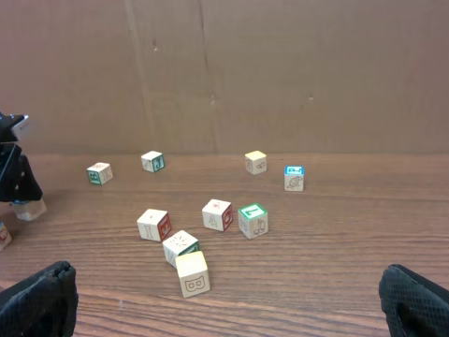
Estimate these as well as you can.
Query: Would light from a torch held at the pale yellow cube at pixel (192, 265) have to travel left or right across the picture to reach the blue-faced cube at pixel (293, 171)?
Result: Right.
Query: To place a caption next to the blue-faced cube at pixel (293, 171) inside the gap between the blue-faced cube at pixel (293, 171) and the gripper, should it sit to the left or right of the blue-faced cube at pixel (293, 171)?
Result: Left.
